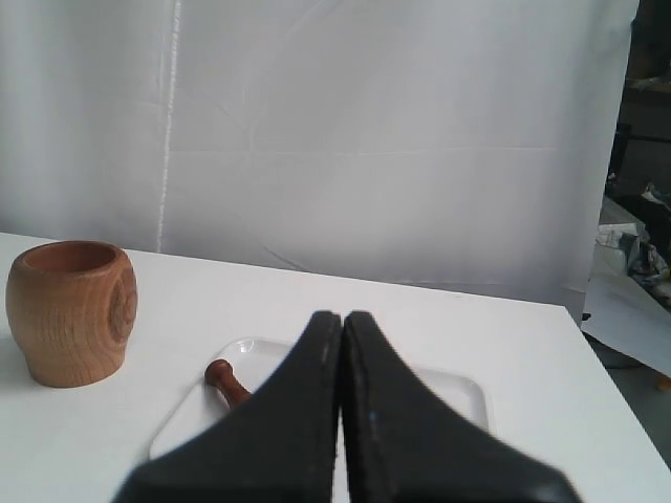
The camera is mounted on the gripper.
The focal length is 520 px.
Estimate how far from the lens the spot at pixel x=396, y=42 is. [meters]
~0.731 m.
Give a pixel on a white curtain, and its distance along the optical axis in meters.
x=399, y=136, 0.772 m
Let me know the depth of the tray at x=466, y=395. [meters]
~0.507 m.
